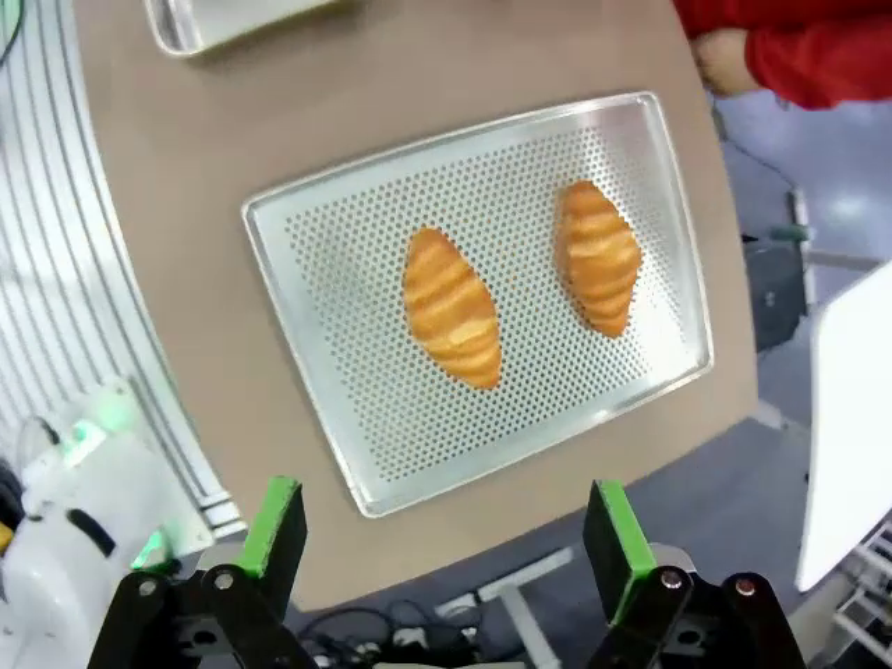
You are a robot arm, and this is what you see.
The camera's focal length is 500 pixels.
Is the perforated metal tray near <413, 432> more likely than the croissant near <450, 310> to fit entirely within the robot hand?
no
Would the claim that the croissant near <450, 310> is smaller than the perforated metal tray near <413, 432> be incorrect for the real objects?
no
